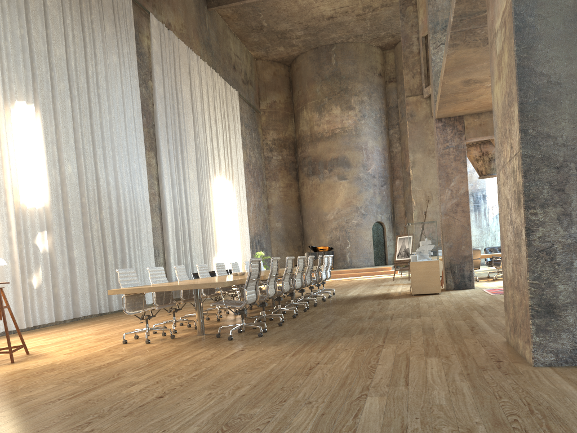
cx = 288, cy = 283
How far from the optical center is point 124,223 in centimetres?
1280

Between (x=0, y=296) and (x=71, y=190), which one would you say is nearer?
(x=0, y=296)

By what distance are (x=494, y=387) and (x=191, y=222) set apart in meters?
14.4

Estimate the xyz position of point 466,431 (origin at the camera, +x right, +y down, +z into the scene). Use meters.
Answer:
(0.92, 0.76, 2.55)

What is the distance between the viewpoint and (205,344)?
6118 mm

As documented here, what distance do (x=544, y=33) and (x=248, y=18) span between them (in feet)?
67.6

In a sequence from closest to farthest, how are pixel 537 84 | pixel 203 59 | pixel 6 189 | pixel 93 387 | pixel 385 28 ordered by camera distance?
pixel 537 84 < pixel 93 387 < pixel 6 189 < pixel 203 59 < pixel 385 28

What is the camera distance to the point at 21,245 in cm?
933

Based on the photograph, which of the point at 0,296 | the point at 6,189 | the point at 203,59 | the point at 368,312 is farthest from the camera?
the point at 203,59

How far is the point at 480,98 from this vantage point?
9.79m

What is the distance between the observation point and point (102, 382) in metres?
4.42

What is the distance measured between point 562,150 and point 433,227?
46.0 meters

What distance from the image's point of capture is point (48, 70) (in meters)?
10.3

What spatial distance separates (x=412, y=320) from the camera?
682 centimetres

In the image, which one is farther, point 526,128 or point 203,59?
point 203,59

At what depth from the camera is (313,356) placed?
4833 millimetres

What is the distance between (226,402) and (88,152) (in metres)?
9.91

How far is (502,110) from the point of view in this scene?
425cm

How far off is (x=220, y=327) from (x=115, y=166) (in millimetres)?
7654

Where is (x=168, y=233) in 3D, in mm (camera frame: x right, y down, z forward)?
(-3647, -1509, 15013)

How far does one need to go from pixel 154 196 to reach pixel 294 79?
14939 mm

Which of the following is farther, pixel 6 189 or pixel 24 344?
pixel 6 189

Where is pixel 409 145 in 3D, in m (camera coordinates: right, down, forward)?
(4.37, -4.98, 17.91)
